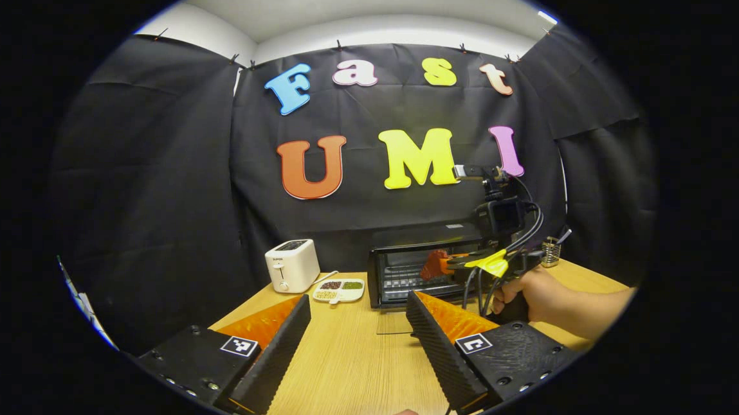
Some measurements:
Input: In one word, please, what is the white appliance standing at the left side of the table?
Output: Toaster
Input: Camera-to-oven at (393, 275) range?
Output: The depth at the oven at (393, 275) is 587 mm.
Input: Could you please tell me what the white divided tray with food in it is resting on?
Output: It is resting on the wooden table.
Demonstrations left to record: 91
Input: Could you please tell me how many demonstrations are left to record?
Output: 91 demonstrations
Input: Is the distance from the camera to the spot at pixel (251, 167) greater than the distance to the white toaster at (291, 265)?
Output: Yes
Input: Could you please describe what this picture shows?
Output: A fisheye view from a gripper shows a wooden table holding several kitchen items in front of a black curtain with colourful letters, while a person's hand holds another device on the right.
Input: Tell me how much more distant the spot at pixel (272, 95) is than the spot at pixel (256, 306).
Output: Compared with the spot at pixel (256, 306), the spot at pixel (272, 95) is farther from the lens by 322 mm.
